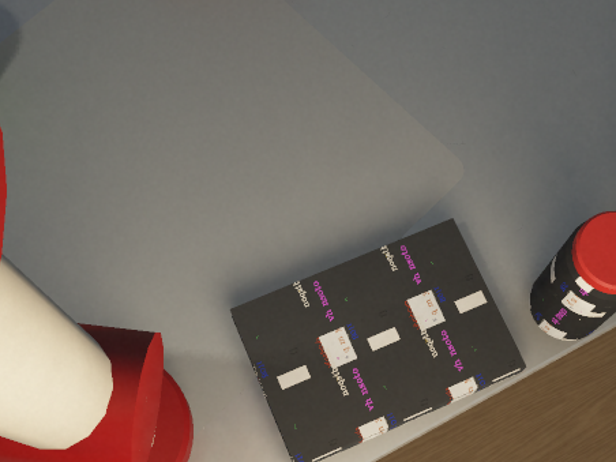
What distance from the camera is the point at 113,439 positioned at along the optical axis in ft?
1.941

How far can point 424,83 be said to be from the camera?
900 mm

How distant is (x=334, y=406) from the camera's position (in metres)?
0.787

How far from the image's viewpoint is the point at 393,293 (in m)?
0.816

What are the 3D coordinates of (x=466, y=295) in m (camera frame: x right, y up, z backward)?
(0.125, -0.050, -0.816)

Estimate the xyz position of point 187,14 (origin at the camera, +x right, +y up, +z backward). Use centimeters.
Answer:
(-10.5, 18.9, -91.9)

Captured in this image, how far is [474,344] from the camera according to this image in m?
0.803

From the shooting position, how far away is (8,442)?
59.9 cm

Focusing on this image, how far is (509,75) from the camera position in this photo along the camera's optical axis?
90.3cm

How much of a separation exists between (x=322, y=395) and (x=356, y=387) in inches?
1.05

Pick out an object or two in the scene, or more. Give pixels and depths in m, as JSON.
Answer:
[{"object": "book", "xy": [375, 342], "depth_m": 0.803}, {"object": "jar", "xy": [593, 275], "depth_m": 0.690}]

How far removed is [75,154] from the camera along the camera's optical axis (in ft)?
2.873
